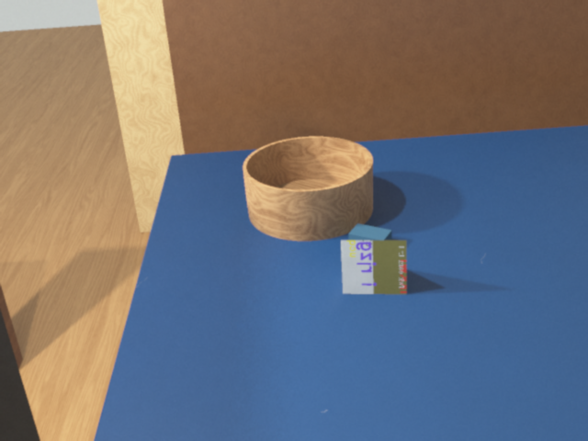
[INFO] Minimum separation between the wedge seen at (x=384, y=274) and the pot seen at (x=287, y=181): 2.3 in
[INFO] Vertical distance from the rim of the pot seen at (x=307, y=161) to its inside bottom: 2.1 in
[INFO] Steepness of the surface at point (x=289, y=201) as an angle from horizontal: 90°
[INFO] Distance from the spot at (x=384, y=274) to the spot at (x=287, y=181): 9.7 in
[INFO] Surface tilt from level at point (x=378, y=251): 90°
